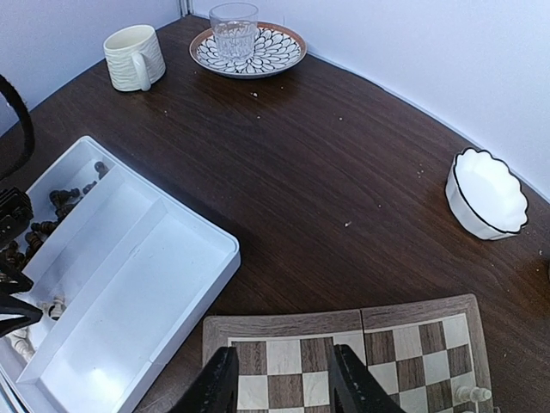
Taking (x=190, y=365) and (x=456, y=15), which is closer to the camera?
(x=190, y=365)

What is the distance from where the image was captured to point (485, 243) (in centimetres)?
32.7

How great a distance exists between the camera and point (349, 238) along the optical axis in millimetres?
318

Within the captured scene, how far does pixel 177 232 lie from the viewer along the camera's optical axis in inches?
11.89

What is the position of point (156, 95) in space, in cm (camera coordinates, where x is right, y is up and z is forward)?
(-20.0, 17.7, 42.7)

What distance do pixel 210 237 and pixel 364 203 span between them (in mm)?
185

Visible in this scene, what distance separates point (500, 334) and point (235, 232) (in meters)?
0.35

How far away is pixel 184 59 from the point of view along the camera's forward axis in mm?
488

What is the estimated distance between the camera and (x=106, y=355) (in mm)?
225

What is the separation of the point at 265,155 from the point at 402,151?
7.92 inches

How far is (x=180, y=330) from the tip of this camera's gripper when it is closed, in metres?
0.16

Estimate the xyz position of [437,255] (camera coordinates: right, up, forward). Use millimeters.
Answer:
(191, -62, 313)

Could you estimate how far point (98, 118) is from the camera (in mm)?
396

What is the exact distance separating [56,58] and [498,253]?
86.4cm

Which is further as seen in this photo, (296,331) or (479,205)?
(479,205)

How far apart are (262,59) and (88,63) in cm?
40.7

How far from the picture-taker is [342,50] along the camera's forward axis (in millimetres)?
497

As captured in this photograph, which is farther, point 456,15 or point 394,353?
point 456,15

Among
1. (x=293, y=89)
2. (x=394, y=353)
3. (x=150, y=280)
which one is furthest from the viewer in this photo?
(x=293, y=89)

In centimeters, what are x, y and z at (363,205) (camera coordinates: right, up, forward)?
(10.2, -0.1, 34.3)

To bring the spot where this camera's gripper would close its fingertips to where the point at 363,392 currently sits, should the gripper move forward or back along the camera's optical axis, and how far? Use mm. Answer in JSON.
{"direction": "back", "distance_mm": 30}

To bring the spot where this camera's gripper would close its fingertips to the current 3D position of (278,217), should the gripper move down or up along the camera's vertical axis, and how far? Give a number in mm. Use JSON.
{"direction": "up", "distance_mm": 40}

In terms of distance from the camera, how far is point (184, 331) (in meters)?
0.23

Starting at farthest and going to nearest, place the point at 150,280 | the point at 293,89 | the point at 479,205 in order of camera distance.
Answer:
the point at 293,89, the point at 479,205, the point at 150,280

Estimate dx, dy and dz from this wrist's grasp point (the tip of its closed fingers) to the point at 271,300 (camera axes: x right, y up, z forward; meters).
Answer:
(-0.009, -0.040, 0.184)

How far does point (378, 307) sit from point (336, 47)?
0.47m

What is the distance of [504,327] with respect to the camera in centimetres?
26.5
